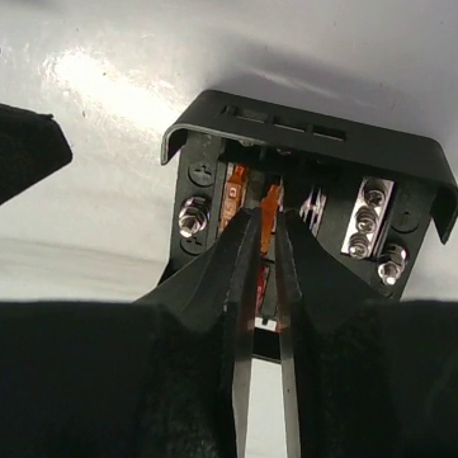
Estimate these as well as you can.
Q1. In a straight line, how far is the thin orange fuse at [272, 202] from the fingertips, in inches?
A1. 0.3

